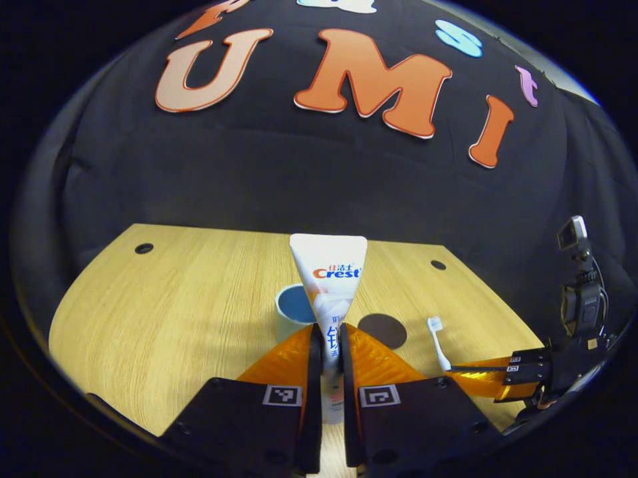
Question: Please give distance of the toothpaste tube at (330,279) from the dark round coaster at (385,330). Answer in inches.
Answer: 11.8 inches

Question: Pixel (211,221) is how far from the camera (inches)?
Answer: 22.8 inches

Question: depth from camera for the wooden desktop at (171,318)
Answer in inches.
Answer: 10.8 inches

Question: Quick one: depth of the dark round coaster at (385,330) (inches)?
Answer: 13.5 inches

